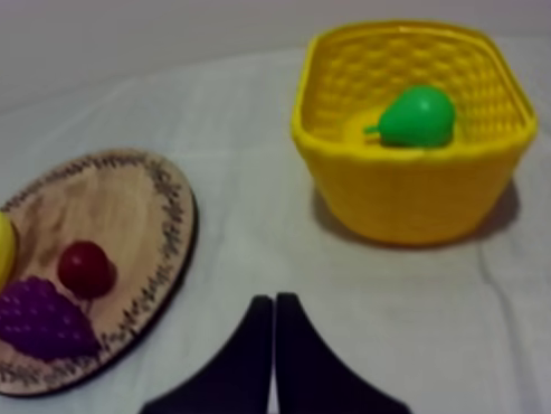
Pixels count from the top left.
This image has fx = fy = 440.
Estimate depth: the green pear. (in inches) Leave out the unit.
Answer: 15.1
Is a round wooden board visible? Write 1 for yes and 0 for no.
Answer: 1
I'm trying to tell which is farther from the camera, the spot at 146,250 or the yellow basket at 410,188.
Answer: spot at 146,250
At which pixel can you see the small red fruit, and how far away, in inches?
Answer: 84,267, 13.2in
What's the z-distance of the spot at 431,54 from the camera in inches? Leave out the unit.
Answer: 15.7
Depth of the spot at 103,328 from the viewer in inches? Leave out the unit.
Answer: 12.6
